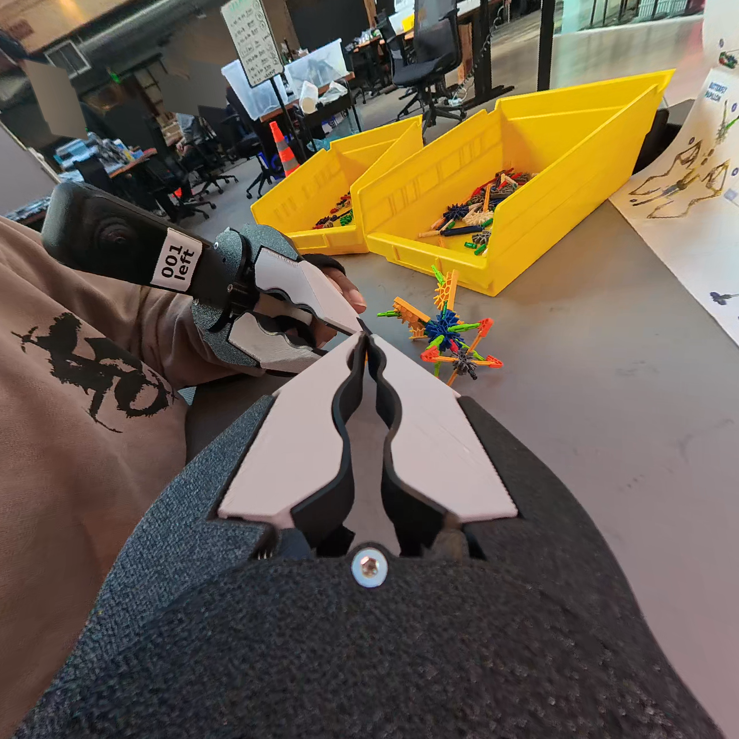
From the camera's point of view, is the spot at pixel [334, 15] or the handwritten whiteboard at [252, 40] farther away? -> the spot at pixel [334, 15]
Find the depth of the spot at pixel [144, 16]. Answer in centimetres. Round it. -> 485 centimetres
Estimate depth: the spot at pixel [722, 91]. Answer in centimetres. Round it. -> 30 centimetres
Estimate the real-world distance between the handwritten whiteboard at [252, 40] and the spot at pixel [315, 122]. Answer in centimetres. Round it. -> 56 centimetres
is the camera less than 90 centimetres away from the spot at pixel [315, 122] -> no
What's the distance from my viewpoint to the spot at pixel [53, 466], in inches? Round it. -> 9 inches
